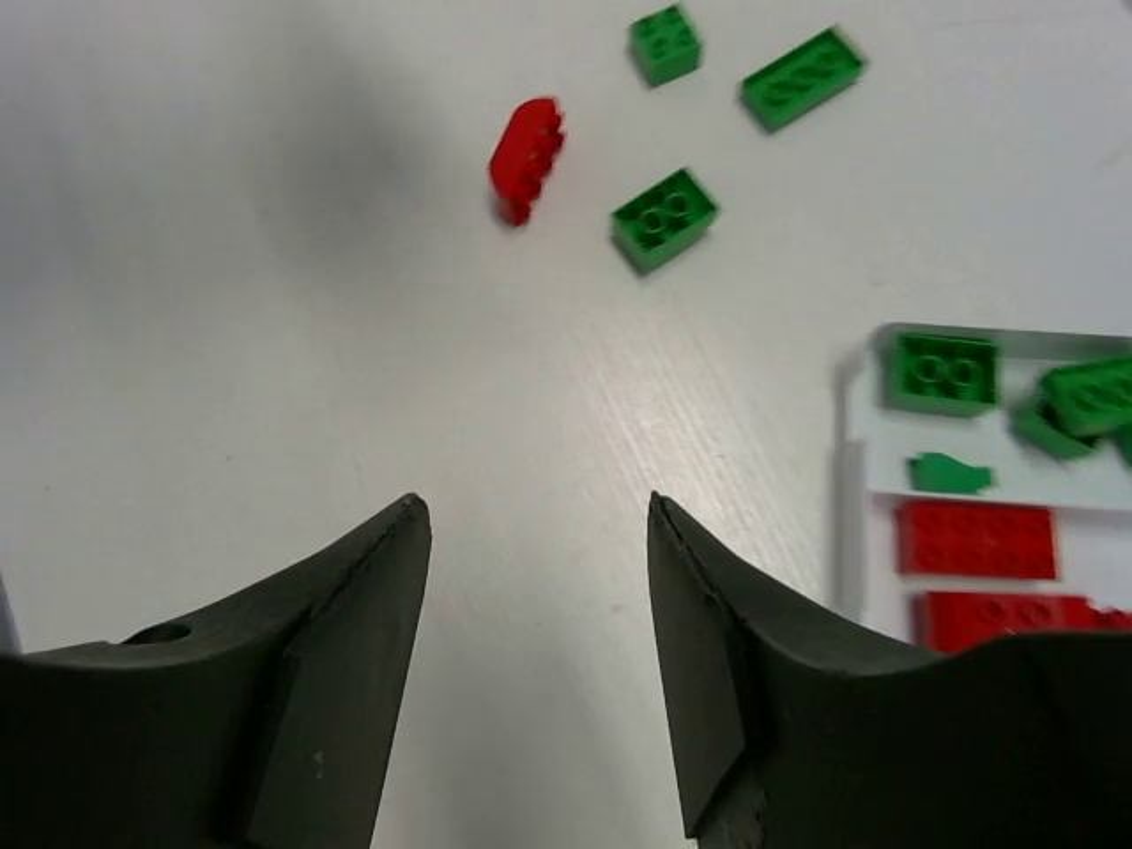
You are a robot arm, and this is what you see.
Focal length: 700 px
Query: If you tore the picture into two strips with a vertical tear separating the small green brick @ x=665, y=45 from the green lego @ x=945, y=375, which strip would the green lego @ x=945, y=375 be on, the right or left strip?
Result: Right
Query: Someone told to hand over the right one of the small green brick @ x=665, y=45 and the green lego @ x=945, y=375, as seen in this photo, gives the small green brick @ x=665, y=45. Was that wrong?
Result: Yes
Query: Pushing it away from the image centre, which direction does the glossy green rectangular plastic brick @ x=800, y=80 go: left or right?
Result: Right
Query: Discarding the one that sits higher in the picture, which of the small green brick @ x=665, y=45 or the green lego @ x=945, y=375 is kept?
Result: The green lego
